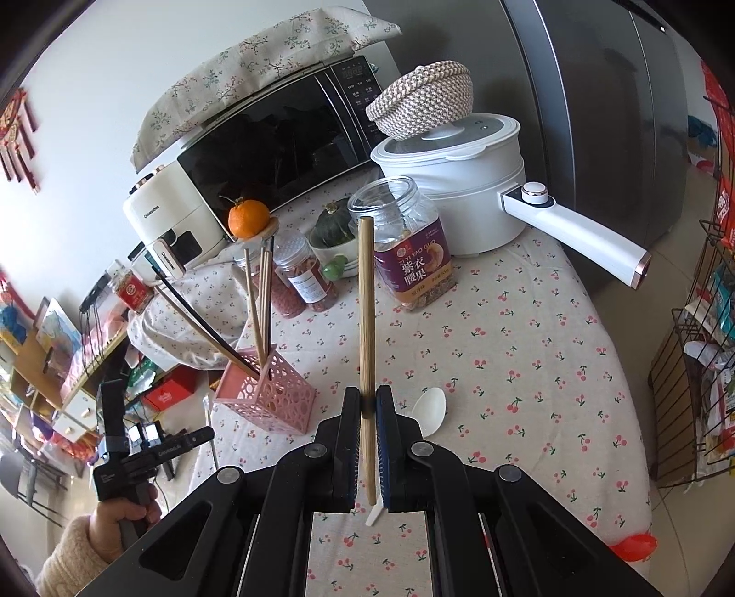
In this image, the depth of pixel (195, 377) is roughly 39.7 in.
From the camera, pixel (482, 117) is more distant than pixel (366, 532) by 4.7 in.
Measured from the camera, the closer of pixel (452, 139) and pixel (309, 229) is pixel (452, 139).
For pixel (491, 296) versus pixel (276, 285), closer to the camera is pixel (491, 296).
